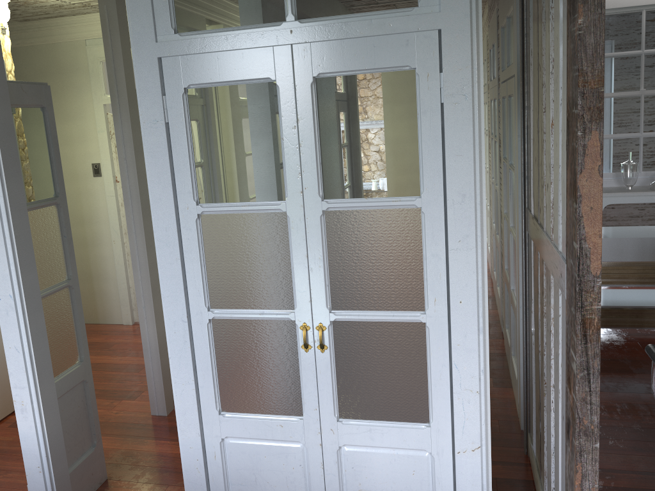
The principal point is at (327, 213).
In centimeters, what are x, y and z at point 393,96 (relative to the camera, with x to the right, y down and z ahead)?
(23, -41, 198)

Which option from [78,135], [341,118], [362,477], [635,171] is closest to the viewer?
[341,118]

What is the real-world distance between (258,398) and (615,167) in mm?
3645

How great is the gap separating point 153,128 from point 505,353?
3383 millimetres

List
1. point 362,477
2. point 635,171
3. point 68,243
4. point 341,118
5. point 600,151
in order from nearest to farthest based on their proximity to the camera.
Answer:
point 600,151 → point 341,118 → point 362,477 → point 68,243 → point 635,171

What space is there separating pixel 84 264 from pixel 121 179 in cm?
250

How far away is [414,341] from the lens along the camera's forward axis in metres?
2.12

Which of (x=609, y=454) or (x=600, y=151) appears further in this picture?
(x=609, y=454)

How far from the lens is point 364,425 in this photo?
222cm

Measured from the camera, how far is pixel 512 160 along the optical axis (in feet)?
11.9

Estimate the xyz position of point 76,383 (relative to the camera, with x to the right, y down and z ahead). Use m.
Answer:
(-1.31, 0.88, 2.95)

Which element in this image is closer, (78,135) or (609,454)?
(609,454)

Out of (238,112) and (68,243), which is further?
(68,243)

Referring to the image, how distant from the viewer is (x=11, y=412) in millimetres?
3997

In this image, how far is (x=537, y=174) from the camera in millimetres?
2507

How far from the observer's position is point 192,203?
2206mm

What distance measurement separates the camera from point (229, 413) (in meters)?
2.36

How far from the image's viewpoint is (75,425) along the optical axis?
2958 millimetres

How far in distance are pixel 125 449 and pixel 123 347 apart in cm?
176

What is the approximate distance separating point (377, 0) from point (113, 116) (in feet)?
7.19

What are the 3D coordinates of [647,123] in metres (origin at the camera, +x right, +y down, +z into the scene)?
(2.53, -0.72, 4.48)

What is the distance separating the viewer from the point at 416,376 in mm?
2146

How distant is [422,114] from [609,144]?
3267 millimetres
